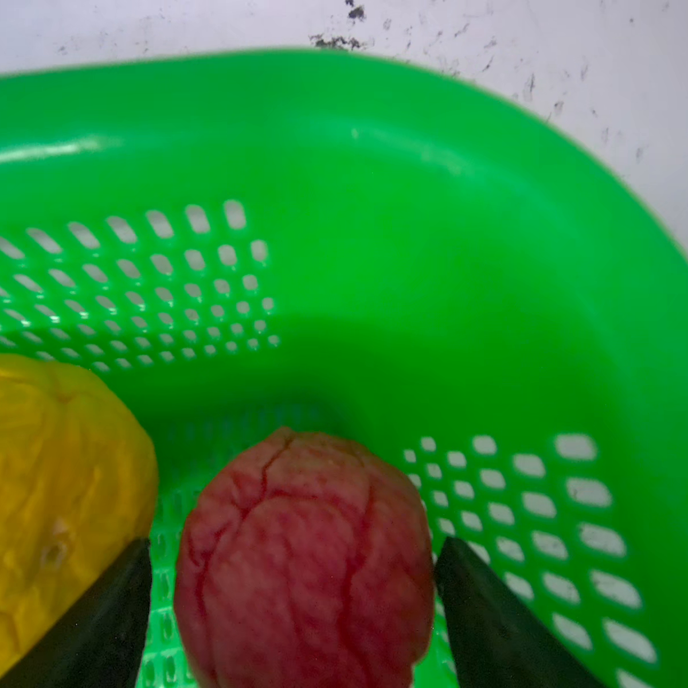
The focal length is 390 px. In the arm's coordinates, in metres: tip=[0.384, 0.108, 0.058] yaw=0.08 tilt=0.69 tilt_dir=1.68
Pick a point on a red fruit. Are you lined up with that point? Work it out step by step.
Red fruit: pixel (304, 566)
Where the gripper would land if lowered straight down: (294, 558)
Gap right in the picture ≈ 0.002 m
Gap up in the picture ≈ 0.004 m
Picture right, in the arm's axes = (cos(yaw), sin(yaw)) = (cos(0.08), sin(0.08)) = (0.997, 0.080)
Picture up, in the arm's axes = (-sin(yaw), cos(yaw)) = (-0.080, 0.997)
Move = gap right × picture right + gap up × picture up = 0.002 × (0.997, 0.080) + 0.004 × (-0.080, 0.997) = (0.002, 0.004) m
Goal = tip + move = (0.384, 0.108) + (0.002, 0.004) = (0.386, 0.112) m
Distance to move = √(0.002² + 0.004²) = 0.004 m
Lined up (within 0.02 m)? 0.004 < 0.02, so yes
